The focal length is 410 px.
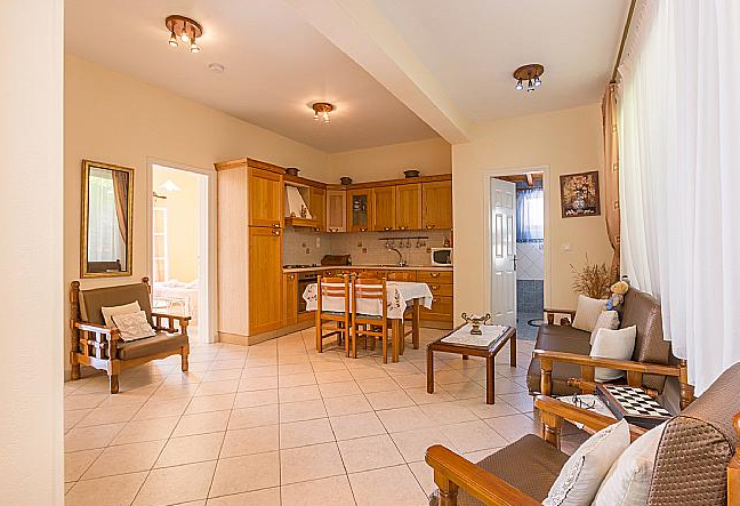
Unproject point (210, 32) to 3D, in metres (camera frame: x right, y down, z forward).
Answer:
(-1.33, -1.85, 3.48)

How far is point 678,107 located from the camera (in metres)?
1.72

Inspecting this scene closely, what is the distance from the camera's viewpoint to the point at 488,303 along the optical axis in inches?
215

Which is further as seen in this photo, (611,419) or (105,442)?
(105,442)

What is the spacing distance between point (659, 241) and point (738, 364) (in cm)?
139

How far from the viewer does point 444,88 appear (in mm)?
4403

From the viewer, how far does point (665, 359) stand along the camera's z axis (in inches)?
87.1

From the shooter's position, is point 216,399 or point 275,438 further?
point 216,399

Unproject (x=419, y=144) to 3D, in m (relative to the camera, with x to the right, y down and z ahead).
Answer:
(0.86, -1.86, 7.03)

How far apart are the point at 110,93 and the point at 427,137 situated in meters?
4.47

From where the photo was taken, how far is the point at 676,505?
29.0 inches

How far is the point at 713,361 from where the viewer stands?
151cm

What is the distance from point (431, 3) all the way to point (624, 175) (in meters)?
2.26

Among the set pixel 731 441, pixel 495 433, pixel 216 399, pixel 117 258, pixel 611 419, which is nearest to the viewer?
pixel 731 441

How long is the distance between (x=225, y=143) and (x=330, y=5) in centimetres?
355

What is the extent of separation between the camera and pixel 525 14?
3.06m

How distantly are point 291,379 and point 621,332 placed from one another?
2739 mm

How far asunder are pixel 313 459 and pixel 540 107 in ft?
15.3

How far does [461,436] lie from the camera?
260 centimetres

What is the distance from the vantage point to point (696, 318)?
1.57 metres

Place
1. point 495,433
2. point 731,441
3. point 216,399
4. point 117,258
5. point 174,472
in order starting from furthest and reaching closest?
point 117,258 → point 216,399 → point 495,433 → point 174,472 → point 731,441

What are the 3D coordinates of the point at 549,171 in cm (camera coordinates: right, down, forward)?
(227, -102, 512)
